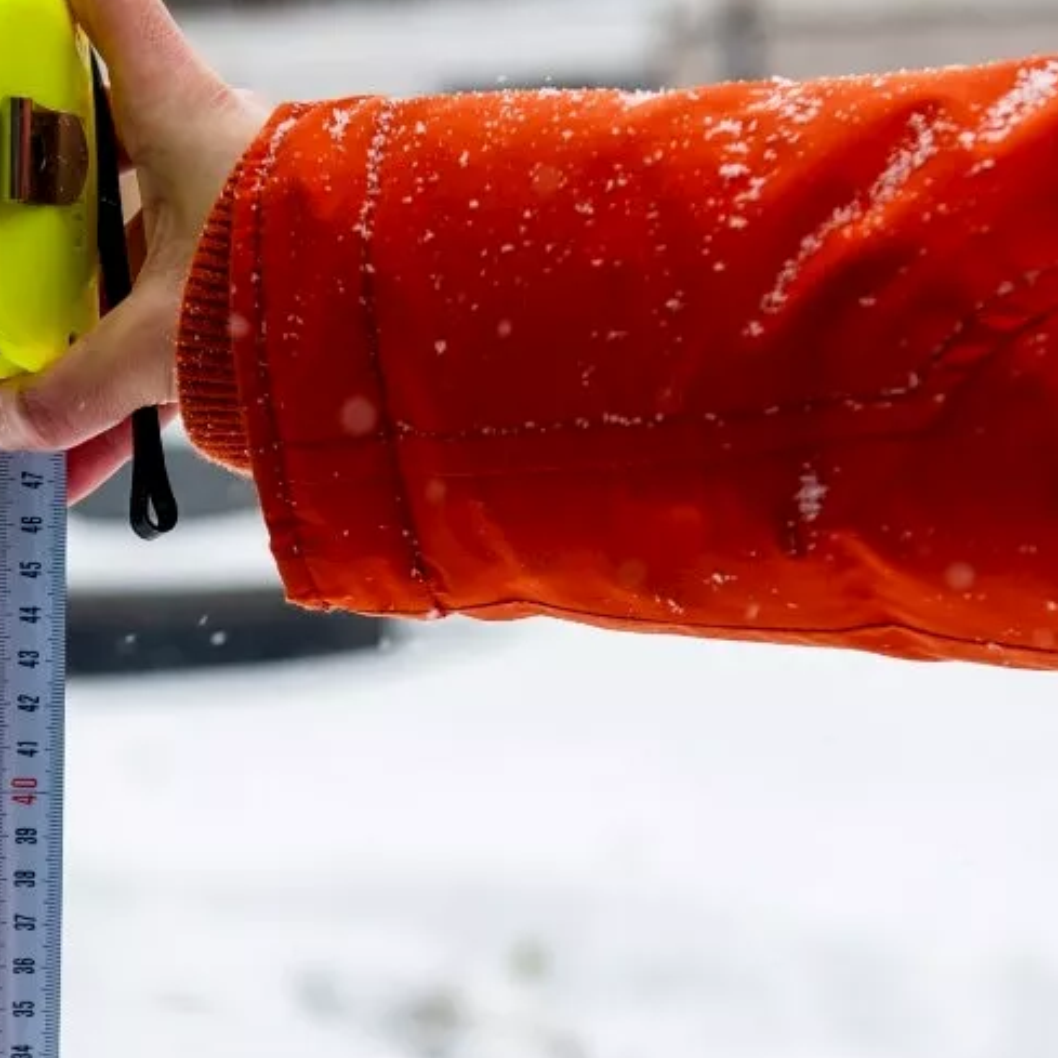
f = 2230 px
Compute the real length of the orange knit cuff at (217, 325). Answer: approximately 7.0 centimetres
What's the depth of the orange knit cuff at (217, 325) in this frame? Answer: approximately 47.0 centimetres
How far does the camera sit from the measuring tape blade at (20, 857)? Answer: approximately 53.8 centimetres
